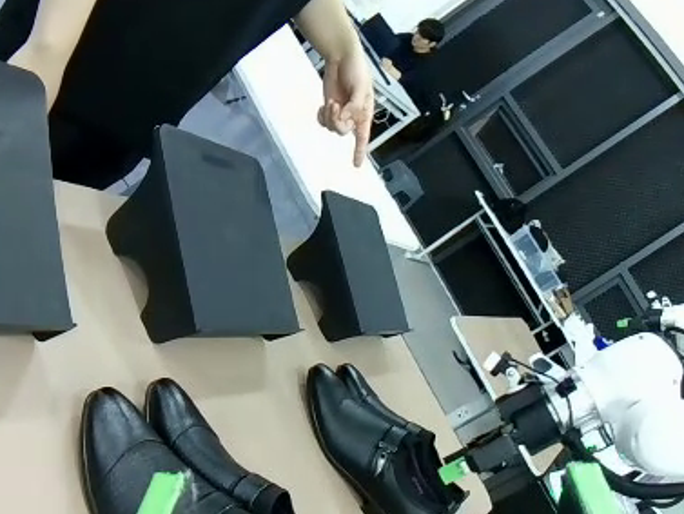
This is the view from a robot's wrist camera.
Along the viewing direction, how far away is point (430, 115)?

506.5 cm

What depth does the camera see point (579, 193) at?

456.5 cm

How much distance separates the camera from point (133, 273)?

72.7 cm

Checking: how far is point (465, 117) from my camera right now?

499.8 cm

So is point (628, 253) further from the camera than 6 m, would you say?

No

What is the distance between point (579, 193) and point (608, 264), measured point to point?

55.9 cm

